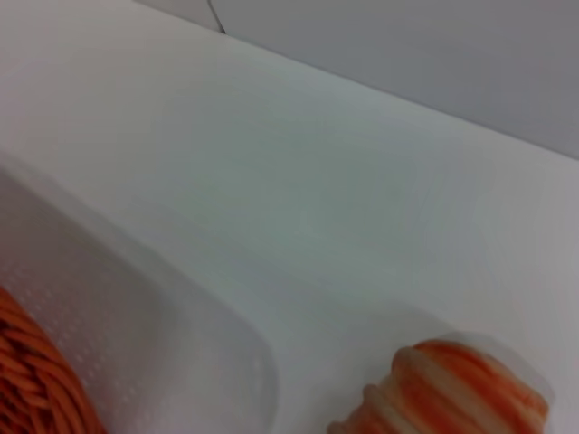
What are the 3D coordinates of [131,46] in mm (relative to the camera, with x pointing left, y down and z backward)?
(98, -103, -330)

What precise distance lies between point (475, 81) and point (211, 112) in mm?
138

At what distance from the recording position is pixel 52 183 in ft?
0.986

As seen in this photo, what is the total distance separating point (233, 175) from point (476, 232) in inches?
4.70

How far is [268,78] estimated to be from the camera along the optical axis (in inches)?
11.71

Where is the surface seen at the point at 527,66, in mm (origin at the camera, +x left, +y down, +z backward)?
(-85, -56, -202)

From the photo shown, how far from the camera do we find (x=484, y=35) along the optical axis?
0.200 metres

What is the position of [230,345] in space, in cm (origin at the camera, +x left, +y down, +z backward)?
(2.9, 5.6, -24.1)

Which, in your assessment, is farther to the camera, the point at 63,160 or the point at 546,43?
the point at 63,160

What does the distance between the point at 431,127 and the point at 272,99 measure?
3.30 inches

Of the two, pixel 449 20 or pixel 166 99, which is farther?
pixel 166 99

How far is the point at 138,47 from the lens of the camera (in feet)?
1.077

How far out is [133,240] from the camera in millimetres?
275

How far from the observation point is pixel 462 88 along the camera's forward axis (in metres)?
0.237

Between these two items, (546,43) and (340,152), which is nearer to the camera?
(546,43)

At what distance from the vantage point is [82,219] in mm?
287

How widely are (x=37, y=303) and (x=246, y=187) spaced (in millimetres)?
117

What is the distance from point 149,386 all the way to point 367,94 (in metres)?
0.174

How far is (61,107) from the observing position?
0.322 m

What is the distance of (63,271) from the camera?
0.276 m

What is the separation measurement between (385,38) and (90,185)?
0.558ft
